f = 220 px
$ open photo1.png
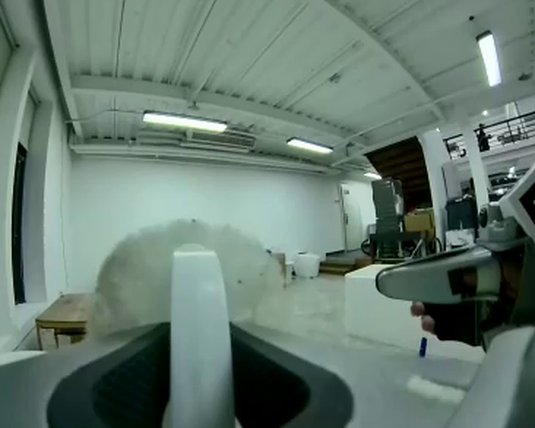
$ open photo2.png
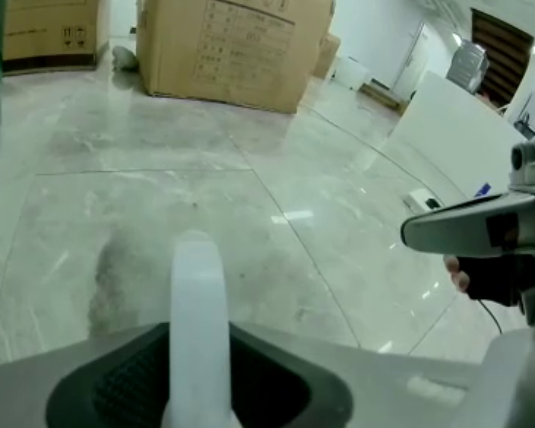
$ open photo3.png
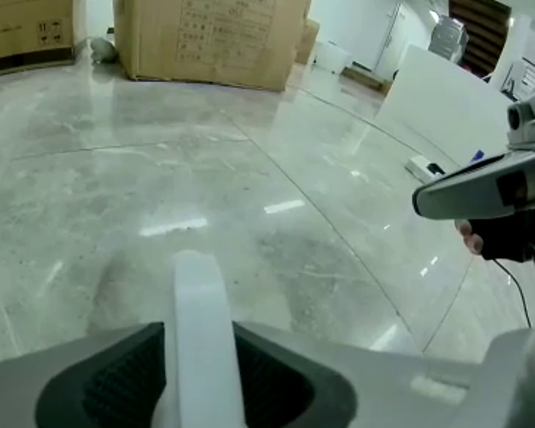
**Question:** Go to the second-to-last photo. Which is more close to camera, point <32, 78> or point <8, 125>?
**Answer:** Point <8, 125>.

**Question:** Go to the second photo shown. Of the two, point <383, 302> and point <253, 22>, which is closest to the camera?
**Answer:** Point <383, 302>.

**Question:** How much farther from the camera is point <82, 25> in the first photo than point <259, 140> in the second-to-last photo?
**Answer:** 0.49 m.

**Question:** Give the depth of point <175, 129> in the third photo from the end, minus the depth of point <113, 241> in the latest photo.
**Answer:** 2.97 m.

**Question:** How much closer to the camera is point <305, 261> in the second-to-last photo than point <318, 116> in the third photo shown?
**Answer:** 0.38 m.

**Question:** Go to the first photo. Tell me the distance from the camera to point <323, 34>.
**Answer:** 1.91 m.

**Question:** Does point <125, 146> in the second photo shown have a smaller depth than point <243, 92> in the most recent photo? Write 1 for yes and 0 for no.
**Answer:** 1

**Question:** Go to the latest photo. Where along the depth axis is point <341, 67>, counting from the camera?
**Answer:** 3.69 m.

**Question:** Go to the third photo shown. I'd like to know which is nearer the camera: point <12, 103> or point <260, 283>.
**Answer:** Point <260, 283>.

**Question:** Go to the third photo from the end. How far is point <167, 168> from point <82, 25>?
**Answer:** 2.53 m.

